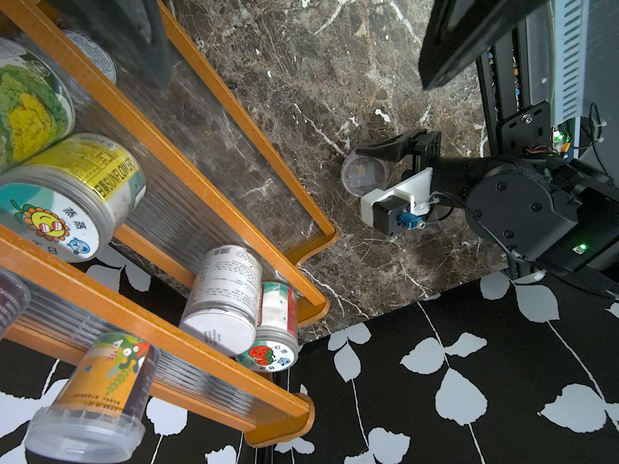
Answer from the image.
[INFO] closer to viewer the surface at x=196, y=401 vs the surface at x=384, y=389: The surface at x=196, y=401
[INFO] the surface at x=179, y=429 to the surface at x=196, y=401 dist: 33.9 centimeters
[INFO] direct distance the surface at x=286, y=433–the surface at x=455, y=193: 33.3 centimeters
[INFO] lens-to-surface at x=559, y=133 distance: 44.3 centimeters
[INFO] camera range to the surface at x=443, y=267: 62.7 centimeters
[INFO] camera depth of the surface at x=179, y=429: 53.5 centimeters
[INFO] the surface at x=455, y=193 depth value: 29.8 centimeters
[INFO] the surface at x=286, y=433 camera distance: 32.3 centimeters
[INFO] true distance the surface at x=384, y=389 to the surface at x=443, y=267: 31.6 centimeters
